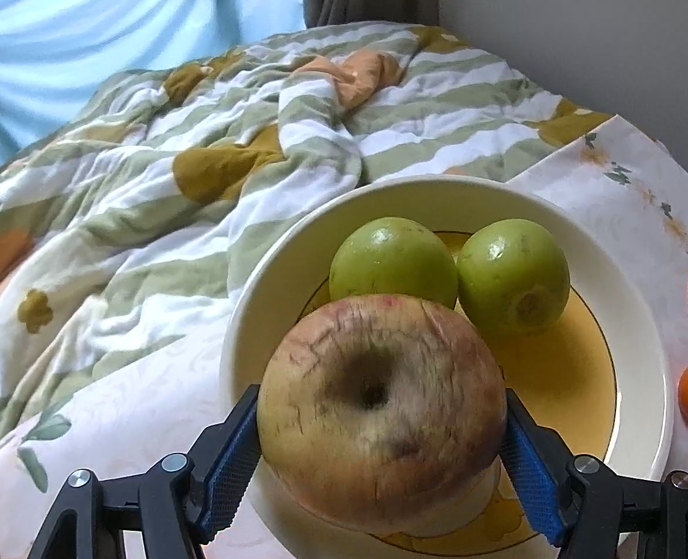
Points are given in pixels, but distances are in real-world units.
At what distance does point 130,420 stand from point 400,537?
0.143 metres

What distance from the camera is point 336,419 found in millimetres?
76

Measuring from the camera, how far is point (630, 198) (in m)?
0.217

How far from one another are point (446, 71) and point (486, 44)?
1.322ft

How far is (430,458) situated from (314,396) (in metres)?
0.030

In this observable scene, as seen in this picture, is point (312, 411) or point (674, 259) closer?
point (312, 411)

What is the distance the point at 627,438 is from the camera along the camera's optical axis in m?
0.113

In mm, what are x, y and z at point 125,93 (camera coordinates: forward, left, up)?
(709, 571, 476)

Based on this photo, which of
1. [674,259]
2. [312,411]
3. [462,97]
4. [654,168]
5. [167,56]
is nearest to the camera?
[312,411]

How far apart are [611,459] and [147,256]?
53.8cm

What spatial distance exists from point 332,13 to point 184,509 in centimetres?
130.6

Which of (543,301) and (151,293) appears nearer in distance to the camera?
(543,301)

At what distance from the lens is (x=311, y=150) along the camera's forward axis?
435mm

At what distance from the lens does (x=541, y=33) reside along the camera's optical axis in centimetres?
68.2

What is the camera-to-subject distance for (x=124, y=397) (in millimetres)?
166

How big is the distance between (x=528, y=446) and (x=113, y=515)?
0.104 m

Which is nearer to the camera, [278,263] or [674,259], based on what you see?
[278,263]

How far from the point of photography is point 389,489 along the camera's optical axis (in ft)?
0.217

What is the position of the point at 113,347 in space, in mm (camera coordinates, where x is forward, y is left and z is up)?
(377, 289, -79)

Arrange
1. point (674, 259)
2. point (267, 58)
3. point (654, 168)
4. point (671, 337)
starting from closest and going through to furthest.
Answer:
point (671, 337), point (674, 259), point (654, 168), point (267, 58)

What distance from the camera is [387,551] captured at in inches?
4.18

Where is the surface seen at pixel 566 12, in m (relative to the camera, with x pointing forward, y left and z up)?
(0.575, -0.517, 0.675)

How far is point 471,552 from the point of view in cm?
10.6
